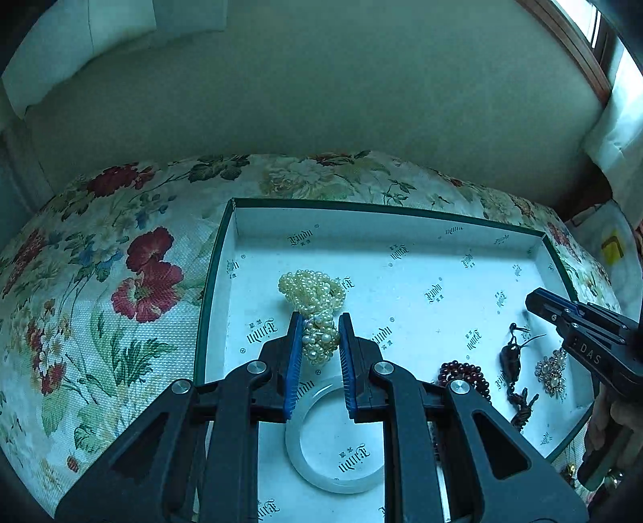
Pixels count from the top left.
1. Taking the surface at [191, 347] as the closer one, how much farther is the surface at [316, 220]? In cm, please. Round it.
4
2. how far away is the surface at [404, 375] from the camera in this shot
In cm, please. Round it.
7
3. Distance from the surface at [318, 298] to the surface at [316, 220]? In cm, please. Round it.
6
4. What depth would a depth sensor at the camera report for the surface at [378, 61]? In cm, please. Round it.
24
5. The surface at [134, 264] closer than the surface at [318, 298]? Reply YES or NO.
NO.
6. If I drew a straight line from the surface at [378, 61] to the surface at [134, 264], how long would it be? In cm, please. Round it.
36
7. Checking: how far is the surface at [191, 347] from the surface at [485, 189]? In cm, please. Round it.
44
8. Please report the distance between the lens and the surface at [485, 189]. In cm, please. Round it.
33
